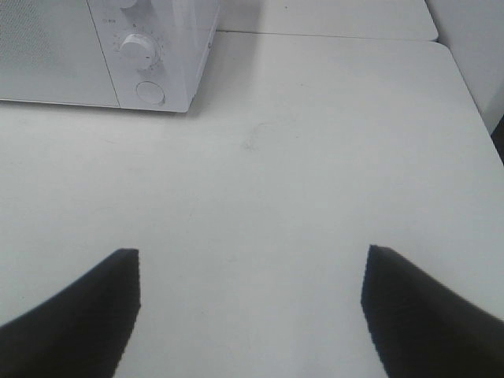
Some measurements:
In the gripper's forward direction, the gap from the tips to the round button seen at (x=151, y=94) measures 41.1 cm.
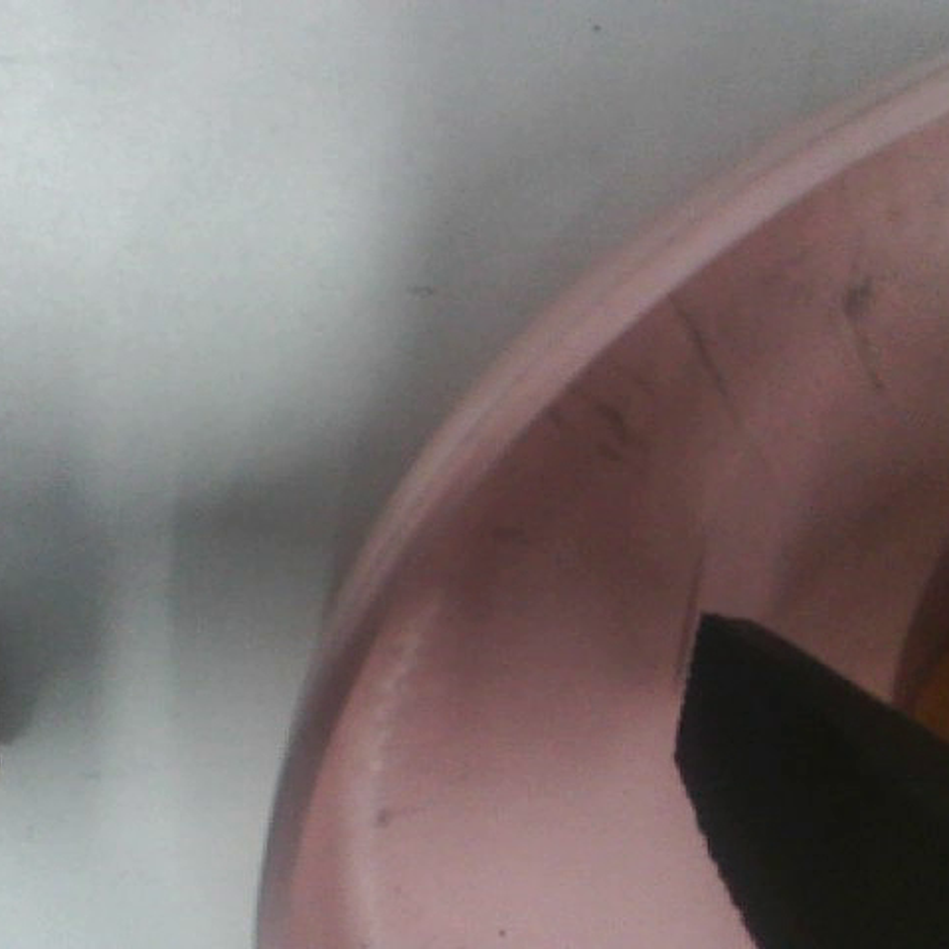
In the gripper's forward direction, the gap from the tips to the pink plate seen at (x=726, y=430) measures 0.9 cm.
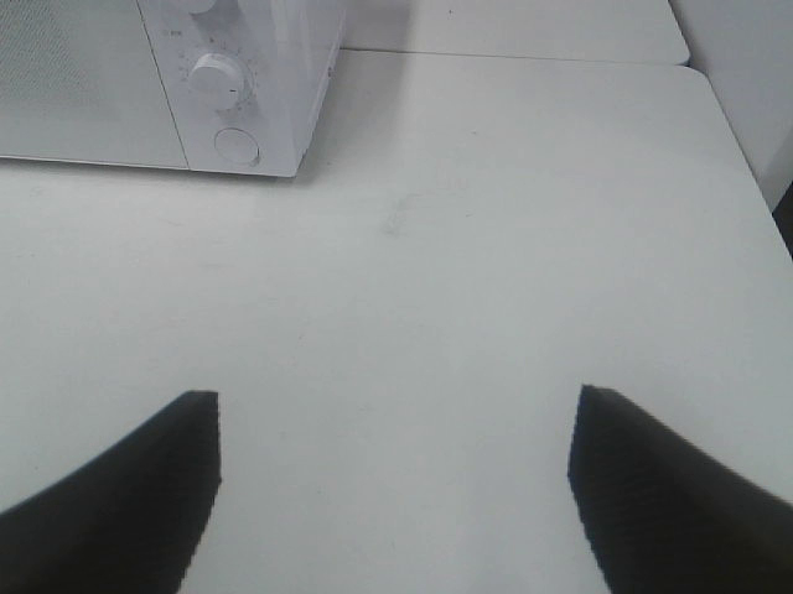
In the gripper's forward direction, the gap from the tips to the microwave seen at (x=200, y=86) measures 36.8 cm.
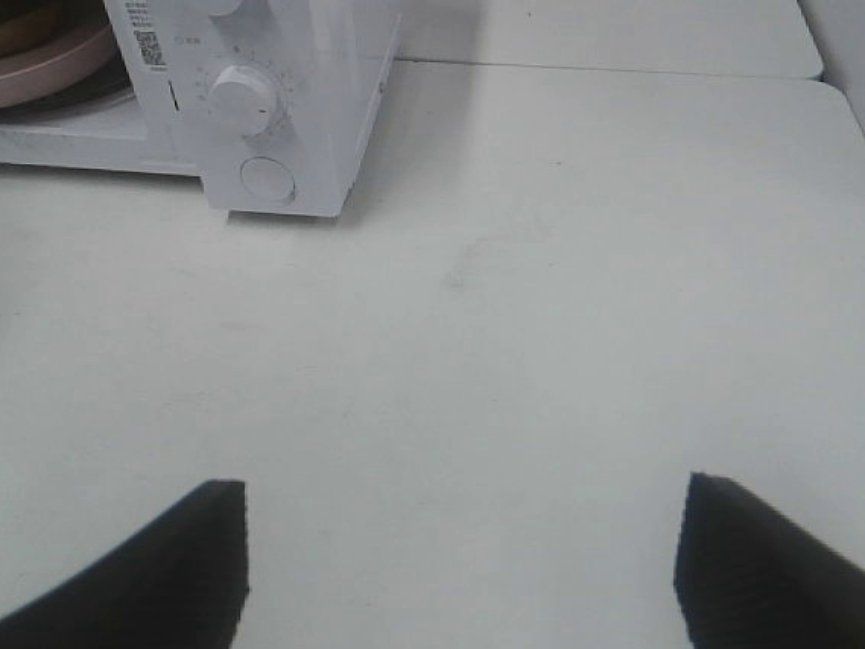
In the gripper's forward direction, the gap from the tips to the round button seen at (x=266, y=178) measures 41.0 cm.
